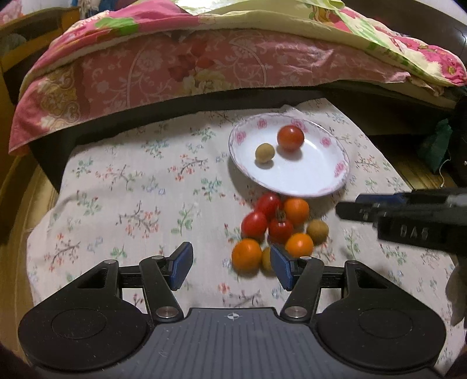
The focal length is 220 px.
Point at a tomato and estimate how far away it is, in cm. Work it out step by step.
Position in the image: (291, 137)
Edge pixels: (280, 129), (301, 146)
Size in pixels = sqrt((301 - 280)^2 + (146 - 129)^2) = 27 px
True size ≈ 4.1 cm
Distance from the camera = focal length * true size / size in pixels = 220 * 4.1 / 27 = 33.4 cm
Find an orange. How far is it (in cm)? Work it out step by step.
Position in the image: (247, 254)
Edge pixels: (231, 255), (261, 255)
Size in pixels = 261 - 231 = 30 px
True size ≈ 3.1 cm
Distance from the camera = focal length * true size / size in pixels = 220 * 3.1 / 30 = 22.7 cm
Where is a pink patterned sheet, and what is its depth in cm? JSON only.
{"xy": [156, 67], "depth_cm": 29.3}
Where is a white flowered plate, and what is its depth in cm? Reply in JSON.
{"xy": [315, 170], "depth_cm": 31.3}
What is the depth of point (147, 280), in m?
0.080
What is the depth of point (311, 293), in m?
0.070
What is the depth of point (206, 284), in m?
0.211
